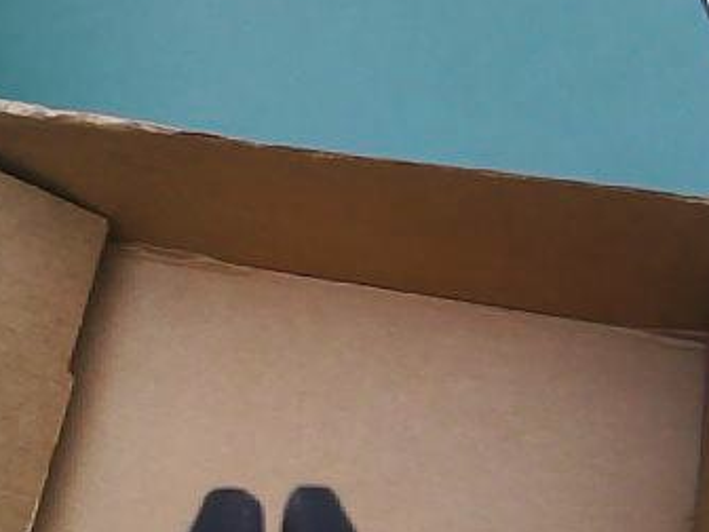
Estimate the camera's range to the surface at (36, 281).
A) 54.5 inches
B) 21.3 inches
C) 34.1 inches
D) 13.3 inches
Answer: D) 13.3 inches
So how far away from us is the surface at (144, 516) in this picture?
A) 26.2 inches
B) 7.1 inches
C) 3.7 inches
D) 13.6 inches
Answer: D) 13.6 inches
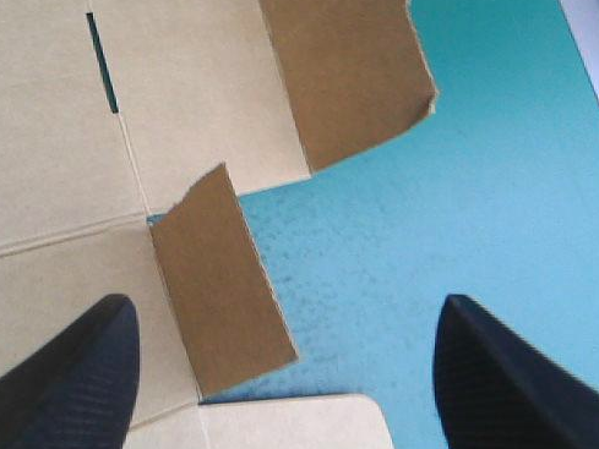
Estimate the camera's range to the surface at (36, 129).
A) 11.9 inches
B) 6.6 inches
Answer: A) 11.9 inches
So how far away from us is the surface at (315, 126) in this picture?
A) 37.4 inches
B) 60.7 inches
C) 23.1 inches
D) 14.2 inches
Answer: D) 14.2 inches
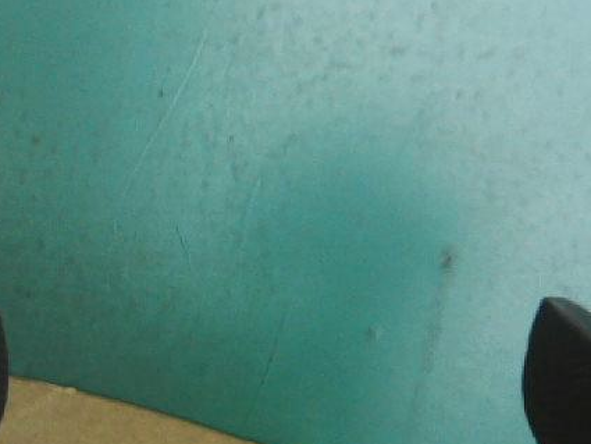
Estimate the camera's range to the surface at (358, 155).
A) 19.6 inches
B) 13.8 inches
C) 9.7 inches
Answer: C) 9.7 inches
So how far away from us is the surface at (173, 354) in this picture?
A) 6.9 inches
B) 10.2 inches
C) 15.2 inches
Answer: B) 10.2 inches
